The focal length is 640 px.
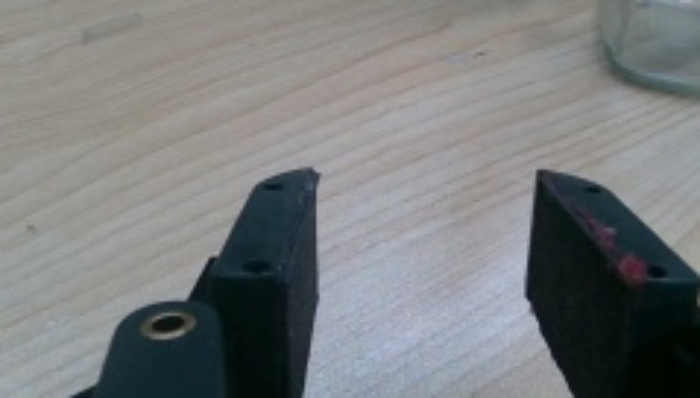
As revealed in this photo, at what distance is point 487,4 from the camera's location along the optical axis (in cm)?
25.1

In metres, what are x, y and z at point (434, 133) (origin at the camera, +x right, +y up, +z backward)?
(0.026, 0.020, -0.196)

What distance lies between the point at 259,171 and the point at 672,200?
0.390 feet

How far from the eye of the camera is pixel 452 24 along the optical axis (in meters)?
0.240

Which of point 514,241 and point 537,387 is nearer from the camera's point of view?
point 537,387

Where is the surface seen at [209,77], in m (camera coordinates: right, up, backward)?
(-0.046, 0.040, -0.208)

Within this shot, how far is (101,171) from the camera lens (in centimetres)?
17.7

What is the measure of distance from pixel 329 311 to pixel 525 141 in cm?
8.7

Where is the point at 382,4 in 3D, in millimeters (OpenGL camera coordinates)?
(13, 76, -247)

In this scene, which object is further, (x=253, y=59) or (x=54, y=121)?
(x=253, y=59)

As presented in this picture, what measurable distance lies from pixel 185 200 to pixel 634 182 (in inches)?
5.06

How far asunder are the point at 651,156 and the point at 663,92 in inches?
1.46

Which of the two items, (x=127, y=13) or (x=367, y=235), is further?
(x=127, y=13)

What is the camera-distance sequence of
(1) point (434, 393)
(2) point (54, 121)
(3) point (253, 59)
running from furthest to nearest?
(3) point (253, 59), (2) point (54, 121), (1) point (434, 393)

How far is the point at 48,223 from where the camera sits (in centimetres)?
16.3

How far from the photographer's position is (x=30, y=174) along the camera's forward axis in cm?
17.5

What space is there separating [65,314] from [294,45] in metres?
0.121

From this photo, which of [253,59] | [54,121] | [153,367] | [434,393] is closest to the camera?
[153,367]

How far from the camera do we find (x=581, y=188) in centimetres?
9.2

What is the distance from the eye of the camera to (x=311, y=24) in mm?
234

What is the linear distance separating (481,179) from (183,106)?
9.4cm

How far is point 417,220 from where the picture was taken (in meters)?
0.171

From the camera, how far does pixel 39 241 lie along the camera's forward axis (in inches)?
6.27
